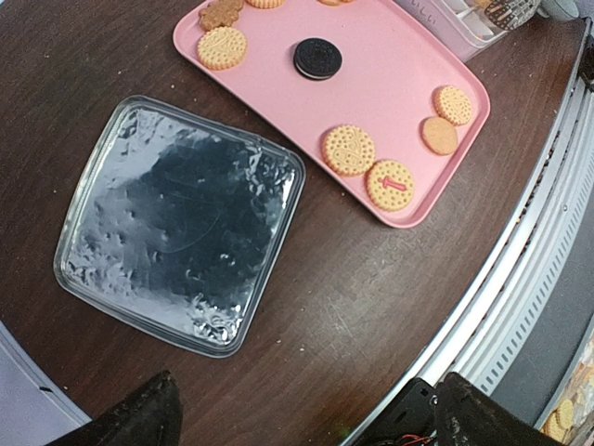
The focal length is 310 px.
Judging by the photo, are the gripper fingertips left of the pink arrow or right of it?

left

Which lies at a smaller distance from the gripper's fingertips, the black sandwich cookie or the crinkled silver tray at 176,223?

the crinkled silver tray

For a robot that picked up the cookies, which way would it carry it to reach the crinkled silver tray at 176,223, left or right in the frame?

left

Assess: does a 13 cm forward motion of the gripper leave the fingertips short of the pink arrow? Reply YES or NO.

YES

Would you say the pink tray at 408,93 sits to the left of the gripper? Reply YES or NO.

NO

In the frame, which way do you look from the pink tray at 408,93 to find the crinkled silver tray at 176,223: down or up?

down

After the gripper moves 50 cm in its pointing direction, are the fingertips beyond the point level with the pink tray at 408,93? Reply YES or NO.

YES

